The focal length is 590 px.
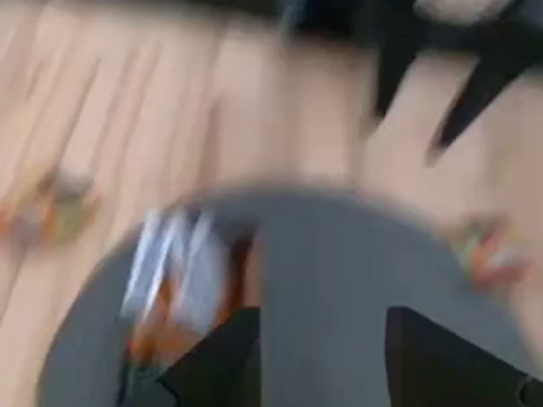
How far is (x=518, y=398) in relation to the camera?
67 millimetres

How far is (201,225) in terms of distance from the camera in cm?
39.1

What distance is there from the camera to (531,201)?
1.822 ft

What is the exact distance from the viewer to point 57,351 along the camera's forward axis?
0.40 m

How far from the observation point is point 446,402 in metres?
0.07

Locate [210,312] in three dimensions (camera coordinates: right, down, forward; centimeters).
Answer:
(-4.0, 7.2, 38.2)

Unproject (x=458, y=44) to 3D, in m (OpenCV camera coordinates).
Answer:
(0.205, -0.174, 0.649)

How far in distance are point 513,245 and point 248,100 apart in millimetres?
280

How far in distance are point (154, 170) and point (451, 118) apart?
11.50 inches

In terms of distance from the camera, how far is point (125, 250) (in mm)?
456

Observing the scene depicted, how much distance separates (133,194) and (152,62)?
0.536ft

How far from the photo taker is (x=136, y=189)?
1.621 ft

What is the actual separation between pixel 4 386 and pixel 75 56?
32.6 cm

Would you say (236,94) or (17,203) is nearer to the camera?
(17,203)

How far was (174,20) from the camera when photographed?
629 millimetres

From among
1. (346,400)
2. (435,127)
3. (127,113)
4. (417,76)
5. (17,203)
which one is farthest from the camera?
(417,76)

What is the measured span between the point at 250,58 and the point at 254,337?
546mm

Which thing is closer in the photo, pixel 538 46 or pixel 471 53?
pixel 538 46

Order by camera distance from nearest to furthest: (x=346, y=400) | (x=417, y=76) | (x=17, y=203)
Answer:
(x=346, y=400), (x=17, y=203), (x=417, y=76)

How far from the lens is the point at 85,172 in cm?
49.6

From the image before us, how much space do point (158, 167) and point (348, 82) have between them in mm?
226

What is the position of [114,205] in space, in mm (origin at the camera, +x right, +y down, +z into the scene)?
(-128, 2, 482)

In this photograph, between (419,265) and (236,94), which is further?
(236,94)
